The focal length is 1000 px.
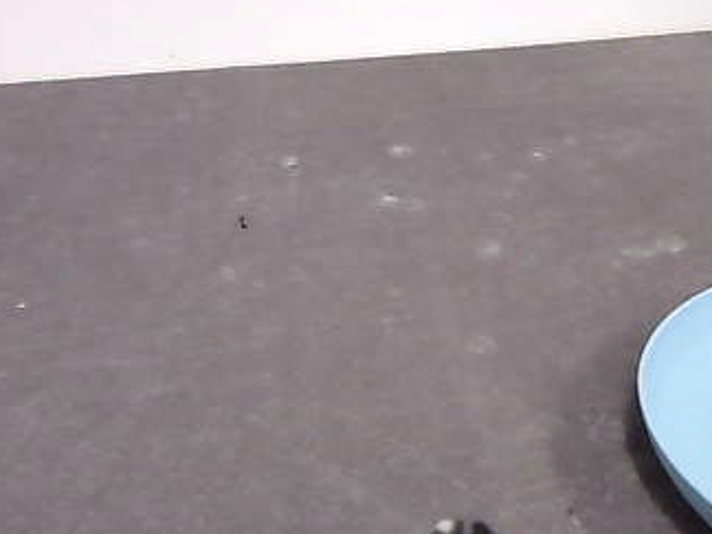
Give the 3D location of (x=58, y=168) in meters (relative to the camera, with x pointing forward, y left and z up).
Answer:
(0.608, 0.170, 0.056)

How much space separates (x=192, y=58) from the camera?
0.767m

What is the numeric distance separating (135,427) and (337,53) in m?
0.468

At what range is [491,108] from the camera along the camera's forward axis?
0.658m

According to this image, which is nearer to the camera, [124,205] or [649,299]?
[649,299]

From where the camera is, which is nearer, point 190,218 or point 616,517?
point 616,517

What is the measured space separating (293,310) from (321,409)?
0.078m

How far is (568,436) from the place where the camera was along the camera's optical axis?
34.4cm

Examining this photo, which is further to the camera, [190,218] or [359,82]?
[359,82]

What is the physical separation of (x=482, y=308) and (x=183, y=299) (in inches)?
5.21

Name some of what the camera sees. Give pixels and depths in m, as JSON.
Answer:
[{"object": "table", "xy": [141, 332], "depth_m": 0.429}]

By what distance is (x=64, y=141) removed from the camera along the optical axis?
647 millimetres

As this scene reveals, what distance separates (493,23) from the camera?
778mm

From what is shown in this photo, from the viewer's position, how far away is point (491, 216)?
1.679 ft

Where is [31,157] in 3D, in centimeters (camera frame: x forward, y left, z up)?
(62.6, 19.0, 6.4)

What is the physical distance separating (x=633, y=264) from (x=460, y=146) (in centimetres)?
17.9

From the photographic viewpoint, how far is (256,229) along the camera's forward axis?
0.516 metres

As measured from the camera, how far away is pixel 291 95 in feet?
2.310
